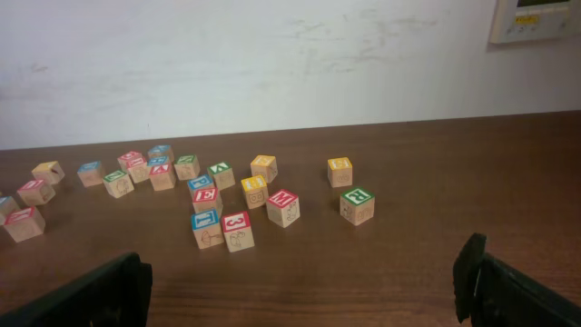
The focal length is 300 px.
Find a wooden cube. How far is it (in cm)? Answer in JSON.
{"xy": [283, 210], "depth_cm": 35.1}
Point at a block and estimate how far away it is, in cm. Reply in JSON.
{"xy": [358, 199], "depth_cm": 35.0}
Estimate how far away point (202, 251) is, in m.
0.343
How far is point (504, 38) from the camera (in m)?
0.503
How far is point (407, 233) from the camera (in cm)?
33.6
